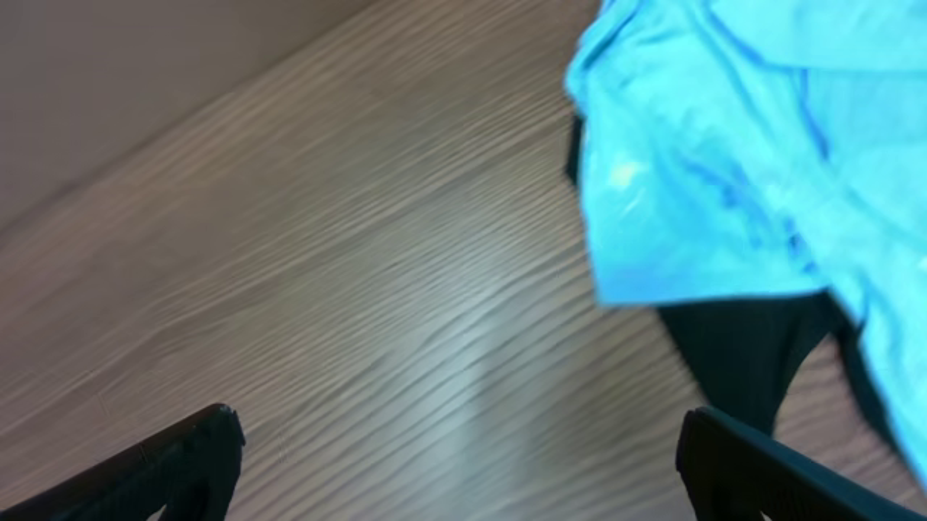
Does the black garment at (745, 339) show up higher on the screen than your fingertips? Yes
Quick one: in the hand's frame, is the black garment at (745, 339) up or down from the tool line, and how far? 98 millimetres down
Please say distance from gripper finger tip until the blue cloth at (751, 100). 329 millimetres
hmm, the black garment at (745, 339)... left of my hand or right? Right
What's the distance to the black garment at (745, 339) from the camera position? 294 millimetres
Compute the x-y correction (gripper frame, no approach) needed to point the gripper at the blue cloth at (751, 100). 196 millimetres right, then 37 millimetres up
